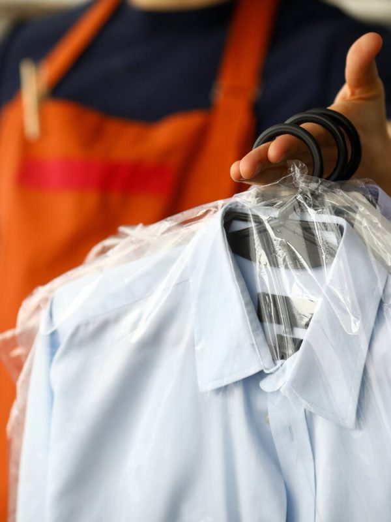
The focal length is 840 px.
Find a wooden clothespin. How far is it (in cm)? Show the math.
Position in the image: (30, 98)
Edge pixels: (28, 58), (32, 140)
Span in pixels = √((32 - 28)² + (140 - 58)²) = 82 px
Actual span ≈ 7.0 cm
Distance from the camera = focal length · actual span / span in pixels = 840 · 7.0 / 82 = 71.7 cm
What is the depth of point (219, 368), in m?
0.442
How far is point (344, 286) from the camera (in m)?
0.420
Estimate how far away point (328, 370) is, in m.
0.427
